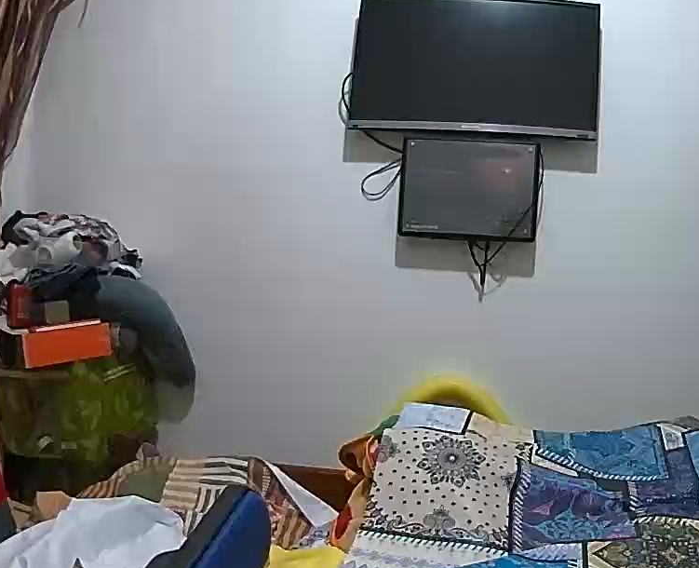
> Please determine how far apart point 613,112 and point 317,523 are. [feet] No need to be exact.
5
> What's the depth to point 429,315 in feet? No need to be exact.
6
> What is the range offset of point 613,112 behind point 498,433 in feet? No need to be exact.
2
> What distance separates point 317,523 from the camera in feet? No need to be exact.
4
